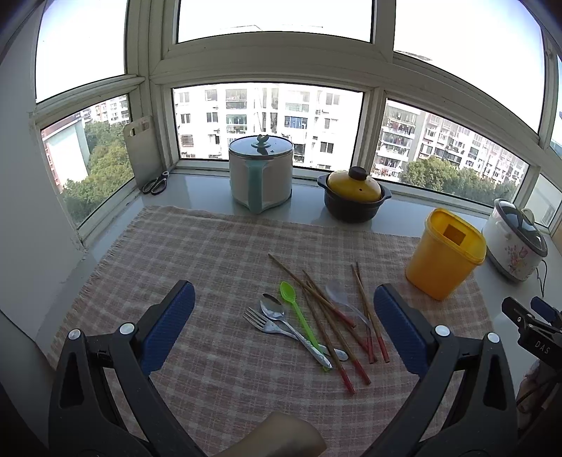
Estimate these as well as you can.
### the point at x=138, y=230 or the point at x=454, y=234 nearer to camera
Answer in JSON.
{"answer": "point at x=454, y=234"}

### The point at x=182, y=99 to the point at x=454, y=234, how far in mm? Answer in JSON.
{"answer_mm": 877}

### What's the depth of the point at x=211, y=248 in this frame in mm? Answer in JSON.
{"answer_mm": 443}

